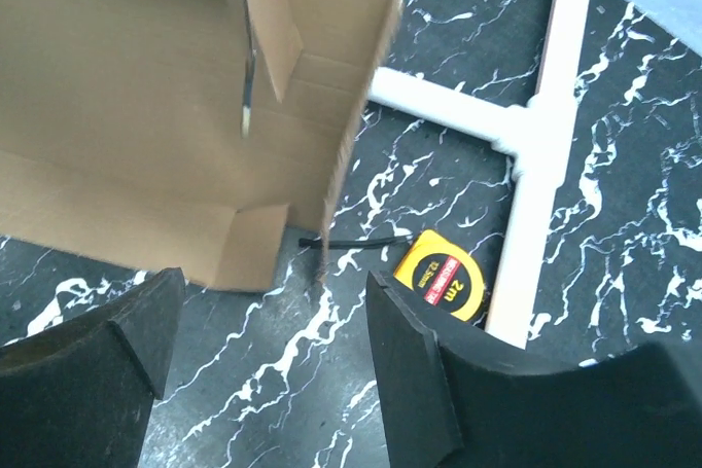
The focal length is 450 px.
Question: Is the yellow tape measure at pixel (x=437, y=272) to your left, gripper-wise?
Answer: Nope

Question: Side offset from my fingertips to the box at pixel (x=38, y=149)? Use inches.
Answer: Left 6.6 inches

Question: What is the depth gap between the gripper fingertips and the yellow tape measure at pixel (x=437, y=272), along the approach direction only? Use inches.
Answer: 3.2 inches

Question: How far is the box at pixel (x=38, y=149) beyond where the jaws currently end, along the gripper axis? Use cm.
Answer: 15.9 centimetres

